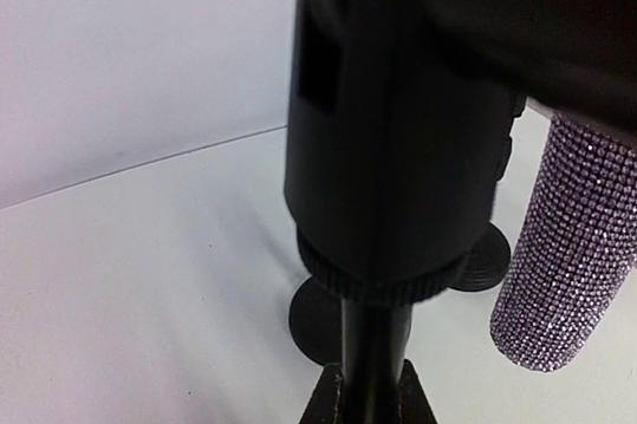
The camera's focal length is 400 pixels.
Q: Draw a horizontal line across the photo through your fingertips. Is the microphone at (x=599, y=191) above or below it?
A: Above.
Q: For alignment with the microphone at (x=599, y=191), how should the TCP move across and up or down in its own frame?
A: 2.2 inches to the right; 1.9 inches up.
